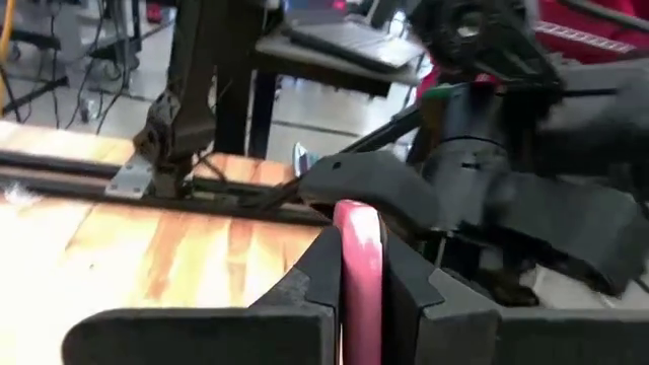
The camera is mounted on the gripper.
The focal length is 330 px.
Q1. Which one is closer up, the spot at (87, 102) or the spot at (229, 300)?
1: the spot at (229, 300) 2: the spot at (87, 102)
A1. 1: the spot at (229, 300)

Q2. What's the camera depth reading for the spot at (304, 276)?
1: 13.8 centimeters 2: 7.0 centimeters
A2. 2: 7.0 centimeters

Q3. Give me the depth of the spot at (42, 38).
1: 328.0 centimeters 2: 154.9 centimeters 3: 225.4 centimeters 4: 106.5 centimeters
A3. 3: 225.4 centimeters

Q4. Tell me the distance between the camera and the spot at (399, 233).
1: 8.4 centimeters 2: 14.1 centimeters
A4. 2: 14.1 centimeters

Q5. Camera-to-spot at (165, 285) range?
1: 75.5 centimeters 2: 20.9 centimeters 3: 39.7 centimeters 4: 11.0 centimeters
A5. 3: 39.7 centimeters

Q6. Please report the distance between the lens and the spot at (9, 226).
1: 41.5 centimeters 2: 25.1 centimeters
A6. 1: 41.5 centimeters

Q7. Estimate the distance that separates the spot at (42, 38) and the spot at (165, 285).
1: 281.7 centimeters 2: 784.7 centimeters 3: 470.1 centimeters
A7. 1: 281.7 centimeters

